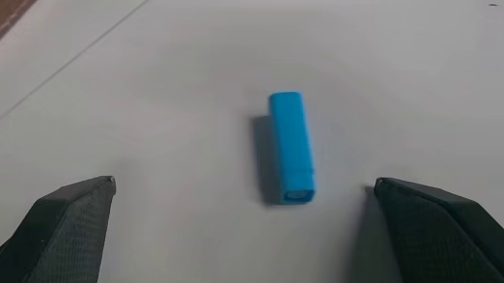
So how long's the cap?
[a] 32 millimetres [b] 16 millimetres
a
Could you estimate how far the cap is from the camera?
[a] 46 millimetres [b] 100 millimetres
b
